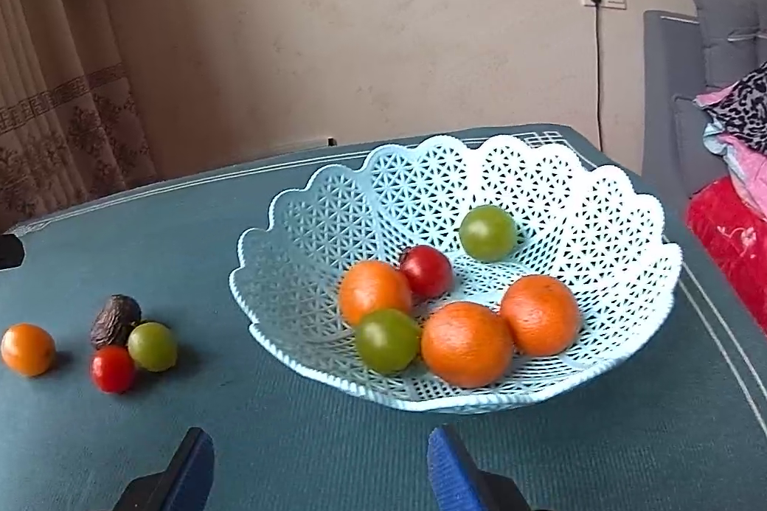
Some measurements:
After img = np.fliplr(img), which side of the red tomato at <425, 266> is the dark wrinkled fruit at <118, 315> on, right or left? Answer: Right.
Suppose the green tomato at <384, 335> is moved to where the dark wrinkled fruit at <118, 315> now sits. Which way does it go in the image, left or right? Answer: Left.
